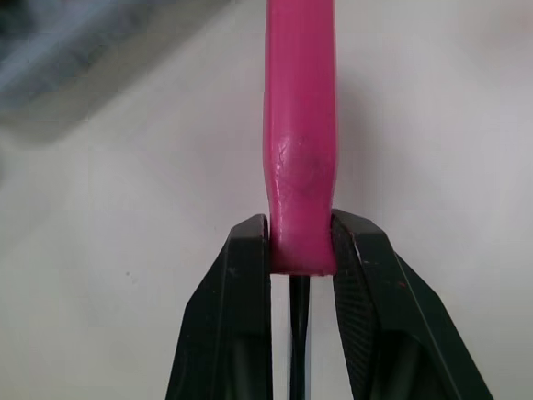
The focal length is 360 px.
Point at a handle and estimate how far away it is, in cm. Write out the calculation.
Position in the image: (300, 88)
Edges: (264, 124), (335, 124)
Apparent span = 335 - 264 = 71 px
True span ≈ 1.8 cm
Distance from the camera = focal length * true span / apparent span = 360 * 1.8 / 71 = 9.1 cm
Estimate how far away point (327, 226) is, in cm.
8.9
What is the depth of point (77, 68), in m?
0.127
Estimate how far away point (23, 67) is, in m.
0.119
